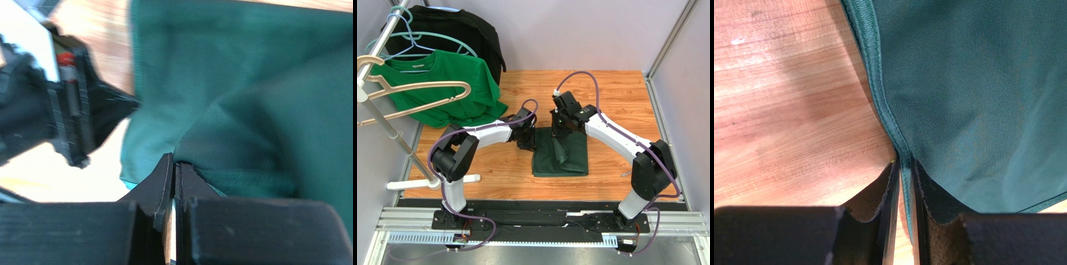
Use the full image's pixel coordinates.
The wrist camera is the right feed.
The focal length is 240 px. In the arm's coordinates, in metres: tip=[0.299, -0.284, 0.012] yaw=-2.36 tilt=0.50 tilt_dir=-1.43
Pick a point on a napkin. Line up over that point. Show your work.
Napkin: at (998, 83)
Spot straight below the gripper: (902, 161)
Error right in the image ~ 0.059 m
Error up in the image ~ 0.048 m
Image right, in the arm's axes = (cos(yaw), sin(yaw)) = (cos(-2.36), sin(-2.36)) = (-0.710, -0.704)
Image up, in the arm's axes = (-sin(yaw), cos(yaw)) = (0.704, -0.710)
Move = error right * image right + error up * image up = 0.059 * (-0.710, -0.704) + 0.048 * (0.704, -0.710) = (-0.008, -0.076) m
Goal = tip + move = (0.299, -0.284) + (-0.008, -0.076) = (0.291, -0.360) m
Length of the move = sqrt((-0.008)**2 + (-0.076)**2) = 0.076 m
Lined up before the move (within 0.02 m)? 0.076 >= 0.02, so no
